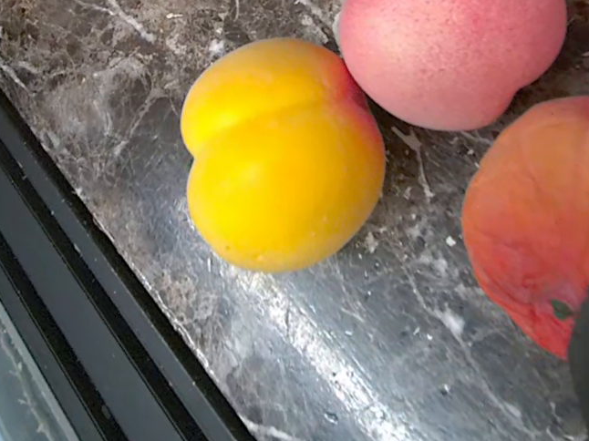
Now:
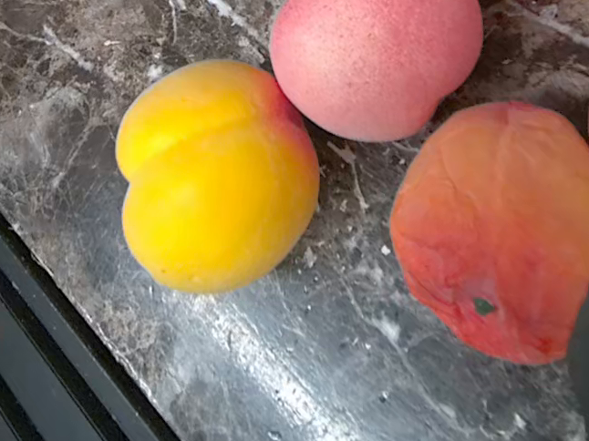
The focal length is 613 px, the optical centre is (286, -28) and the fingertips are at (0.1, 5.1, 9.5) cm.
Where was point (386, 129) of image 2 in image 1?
[459, 119]
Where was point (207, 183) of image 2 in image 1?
[273, 163]
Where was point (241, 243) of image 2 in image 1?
[306, 225]
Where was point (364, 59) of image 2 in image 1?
[440, 45]
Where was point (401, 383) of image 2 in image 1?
[464, 377]
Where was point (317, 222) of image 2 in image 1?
[380, 208]
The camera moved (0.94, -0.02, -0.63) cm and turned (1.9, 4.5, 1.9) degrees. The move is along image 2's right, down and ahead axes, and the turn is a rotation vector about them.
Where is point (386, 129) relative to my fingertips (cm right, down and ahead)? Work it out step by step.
Match in image 1: (459, 119)
Lens distortion: small
Corrected for the turn = (459, 119) rotated by (-1.9, -4.5, -1.9) degrees = (414, 133)
Shift in x = 414 - 386 = 28 px
Pixels from centre = 414 - 286 = 128 px
Depth = (focal length * move right - pixels from centre * move ahead) / shift = (613 * 0.94 - 128 * (-0.63)) / 28 = (576.22 - (-80.64)) / 28 = 656.86 / 28 = 23.5 cm
Right of the camera ~ 3.8 cm
Down from the camera ~ 5.6 cm
From the fingertips = (right, down, depth) - fingertips = (3.8, 5.6, 23.5) - (0.1, 5.1, 9.5) = (3.7, 0.5, 14.0) cm
If I closed now, would that point be between the fingertips? no
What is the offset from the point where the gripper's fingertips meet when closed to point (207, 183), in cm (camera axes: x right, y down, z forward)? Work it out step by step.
Match in image 1: (273, 163)
Lens distortion: small
Corrected for the turn = (273, 163) rotated by (-1.9, -4.5, -1.9) degrees = (231, 188)
Shift in x = 231 - 207 = 24 px
Pixels from centre = 231 - 286 = -55 px
Depth = (focal length * move right - pixels from centre * move ahead) / shift = (613 * 0.94 - (-55) * (-0.63)) / 24 = (576.22 - 34.65) / 24 = 541.57 / 24 = 22.6 cm
Right of the camera ~ -2.9 cm
Down from the camera ~ 7.3 cm
From the fingertips = (right, down, depth) - fingertips = (-2.9, 7.3, 22.6) - (0.1, 5.1, 9.5) = (-3.0, 2.2, 13.1) cm
If I closed now, would that point be between the fingertips? no
